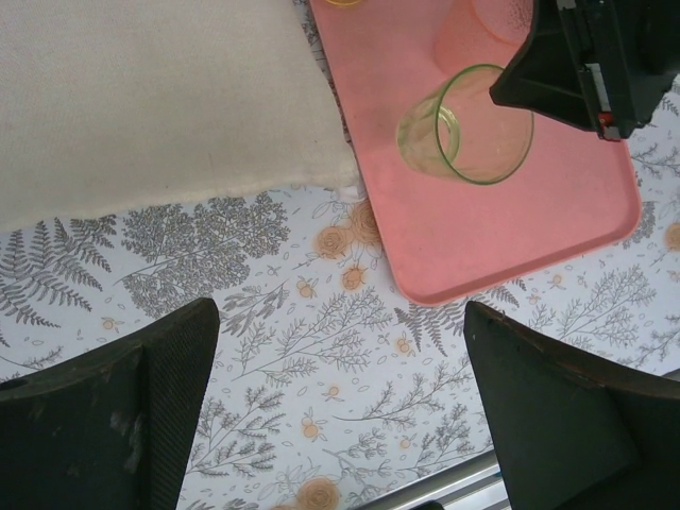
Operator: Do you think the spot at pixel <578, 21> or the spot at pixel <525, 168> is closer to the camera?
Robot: the spot at pixel <578, 21>
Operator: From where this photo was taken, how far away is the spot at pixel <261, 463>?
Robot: ~0.383 m
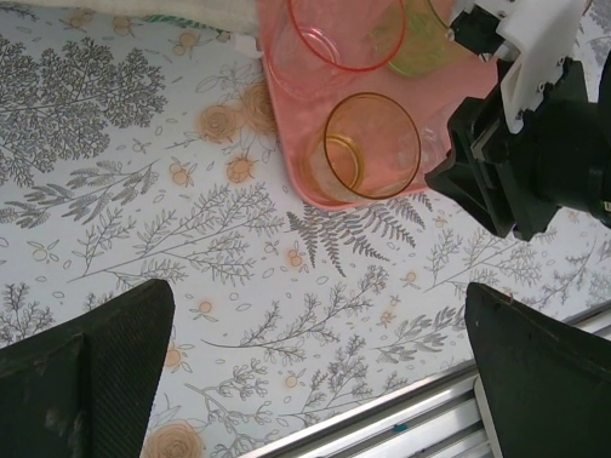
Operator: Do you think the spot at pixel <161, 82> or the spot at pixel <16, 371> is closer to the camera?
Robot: the spot at pixel <16, 371>
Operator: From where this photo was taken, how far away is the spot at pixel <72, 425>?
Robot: ~0.090 m
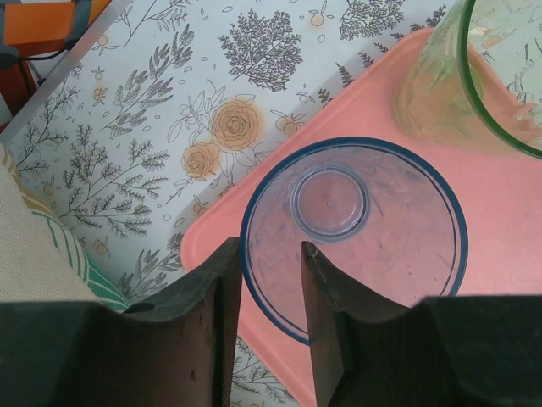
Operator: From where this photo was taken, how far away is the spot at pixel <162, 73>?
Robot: ~0.262 m
